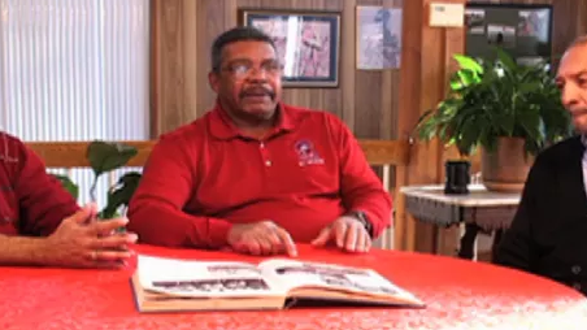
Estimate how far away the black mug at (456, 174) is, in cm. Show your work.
Endpoints: (457, 159), (457, 194)
True size ≈ 13.9 cm
Size in the image = 194 − 159 = 35 px
Focal length ≈ 870 px
Depth = focal length × true size / size in the image = 870 × 13.9 / 35 = 345.5 cm
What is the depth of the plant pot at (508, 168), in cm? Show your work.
Endpoints: (508, 137), (508, 192)
True size ≈ 21.9 cm
Size in the image = 192 − 137 = 55 px
Depth = focal length × true size / size in the image = 870 × 21.9 / 55 = 346.4 cm
